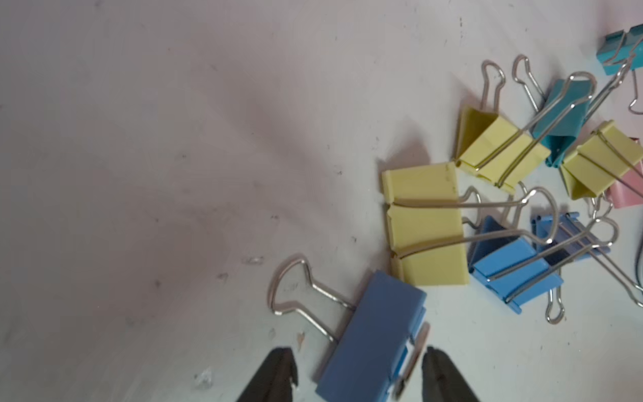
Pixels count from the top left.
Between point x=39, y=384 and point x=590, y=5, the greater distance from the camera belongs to point x=590, y=5.
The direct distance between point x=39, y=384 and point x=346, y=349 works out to 9.3 cm.
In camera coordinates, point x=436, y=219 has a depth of 15.0 cm.
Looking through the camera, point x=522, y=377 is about 20.8 cm away.
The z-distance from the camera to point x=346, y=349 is 13.9 cm.
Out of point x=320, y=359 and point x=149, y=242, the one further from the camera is point x=320, y=359.
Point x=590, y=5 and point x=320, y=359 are 33.1 cm apart.
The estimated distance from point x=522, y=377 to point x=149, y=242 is 22.1 cm.
